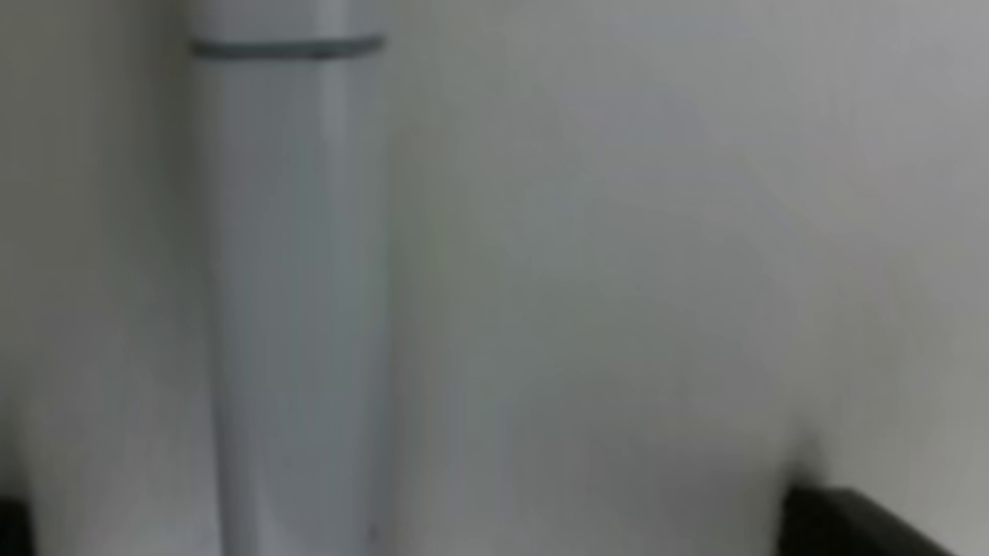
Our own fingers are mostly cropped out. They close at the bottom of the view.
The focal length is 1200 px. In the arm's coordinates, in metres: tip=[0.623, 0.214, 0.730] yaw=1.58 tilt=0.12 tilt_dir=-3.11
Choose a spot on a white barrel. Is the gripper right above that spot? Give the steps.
White barrel: at (299, 359)
Going straight down, the gripper lands at: (399, 536)
Offset right in the image ≈ -0.009 m
Offset up in the image ≈ 0.024 m
Image right, in the arm's axes = (cos(yaw), sin(yaw)) = (cos(1.58), sin(1.58)) = (-0.009, 1.000)
Image up, in the arm's axes = (-sin(yaw), cos(yaw)) = (-1.000, -0.009)
Move = offset right × image right + offset up × image up = -0.009 × (-0.009, 1.000) + 0.024 × (-1.000, -0.009) = (-0.024, -0.009) m
New position = tip + move = (0.623, 0.214) + (-0.024, -0.009) = (0.599, 0.205) m
Length of the move = √((-0.024)² + (-0.009)²) = 0.026 m
Lined up (within 0.02 m)? 0.026 ≥ 0.02, so no
